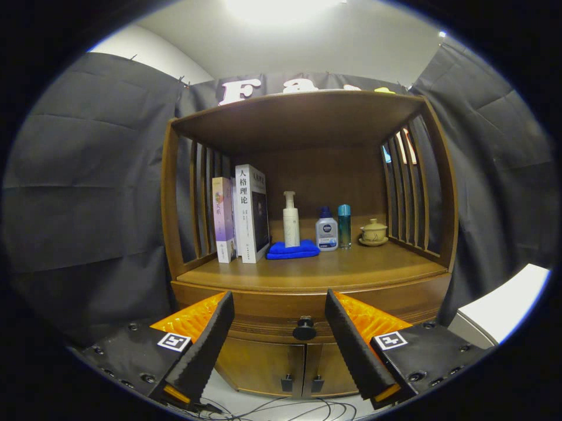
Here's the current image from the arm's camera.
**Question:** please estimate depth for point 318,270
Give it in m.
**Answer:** 0.362 meters.

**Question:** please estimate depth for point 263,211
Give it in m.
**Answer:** 0.560 meters.

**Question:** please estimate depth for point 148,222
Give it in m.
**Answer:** 0.745 meters.

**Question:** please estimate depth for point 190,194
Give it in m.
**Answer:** 0.429 meters.

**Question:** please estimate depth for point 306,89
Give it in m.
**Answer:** 1.159 meters.

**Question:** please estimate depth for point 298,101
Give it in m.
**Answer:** 0.327 meters.

